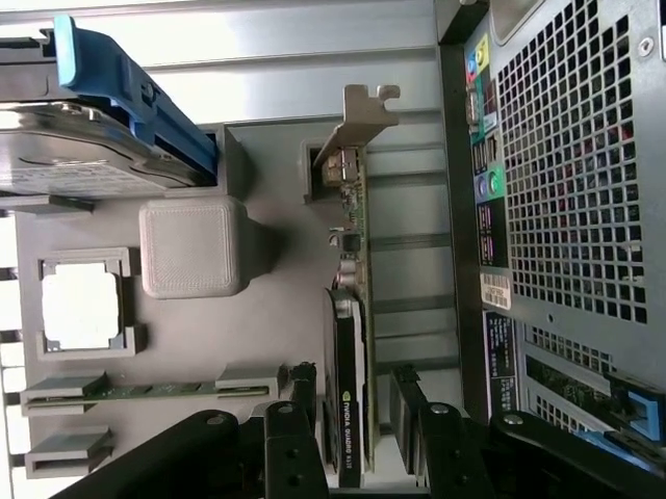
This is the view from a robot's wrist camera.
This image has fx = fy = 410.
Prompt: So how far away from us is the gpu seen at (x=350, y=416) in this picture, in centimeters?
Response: 18.1 cm

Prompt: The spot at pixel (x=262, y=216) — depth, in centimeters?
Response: 25.6 cm

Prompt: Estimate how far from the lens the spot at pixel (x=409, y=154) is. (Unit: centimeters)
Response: 25.9 cm

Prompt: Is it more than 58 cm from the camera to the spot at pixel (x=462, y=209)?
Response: No

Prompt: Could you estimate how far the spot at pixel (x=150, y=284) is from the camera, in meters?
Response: 0.114 m

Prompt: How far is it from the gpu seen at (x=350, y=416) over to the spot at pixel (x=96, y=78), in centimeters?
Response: 15.6 cm

